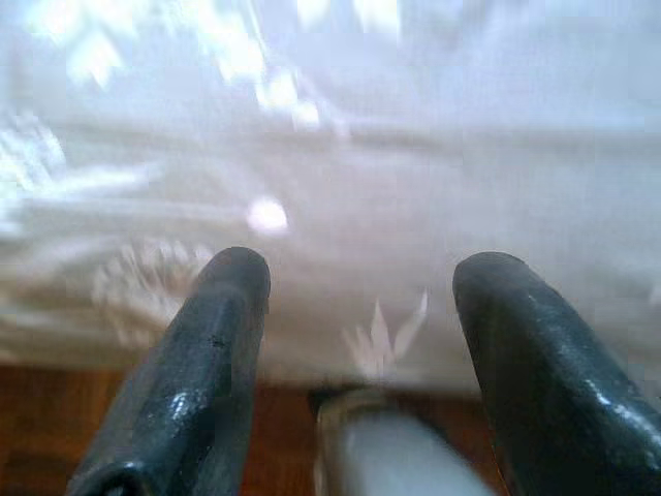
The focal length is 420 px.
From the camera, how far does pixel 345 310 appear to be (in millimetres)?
235

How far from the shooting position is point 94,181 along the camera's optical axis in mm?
225

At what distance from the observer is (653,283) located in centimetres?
21.8

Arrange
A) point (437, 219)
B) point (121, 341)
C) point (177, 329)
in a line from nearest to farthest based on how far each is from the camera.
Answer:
point (177, 329) < point (437, 219) < point (121, 341)

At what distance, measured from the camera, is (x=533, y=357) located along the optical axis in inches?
2.62

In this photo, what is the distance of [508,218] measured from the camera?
8.62 inches

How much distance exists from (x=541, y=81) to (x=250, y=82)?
162mm

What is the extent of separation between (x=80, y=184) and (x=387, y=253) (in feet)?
0.56

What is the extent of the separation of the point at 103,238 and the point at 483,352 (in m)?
0.21

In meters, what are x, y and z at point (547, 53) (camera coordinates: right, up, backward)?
(0.123, 0.109, -0.230)

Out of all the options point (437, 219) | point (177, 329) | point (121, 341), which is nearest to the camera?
point (177, 329)

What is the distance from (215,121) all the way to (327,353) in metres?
0.15

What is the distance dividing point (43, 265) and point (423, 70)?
0.24 meters

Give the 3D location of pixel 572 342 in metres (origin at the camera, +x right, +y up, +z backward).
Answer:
(0.037, -0.015, -0.063)

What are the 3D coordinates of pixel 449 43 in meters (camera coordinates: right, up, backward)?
(0.067, 0.114, -0.230)

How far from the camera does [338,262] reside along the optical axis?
0.734 ft

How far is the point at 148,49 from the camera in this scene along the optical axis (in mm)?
232

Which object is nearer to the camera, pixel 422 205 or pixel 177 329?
pixel 177 329

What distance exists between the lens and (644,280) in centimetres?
21.8

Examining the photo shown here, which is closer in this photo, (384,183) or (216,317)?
(216,317)

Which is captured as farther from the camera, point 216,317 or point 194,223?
point 194,223

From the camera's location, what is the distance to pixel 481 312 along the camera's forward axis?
0.290 feet

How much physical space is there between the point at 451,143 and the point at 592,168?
0.08m
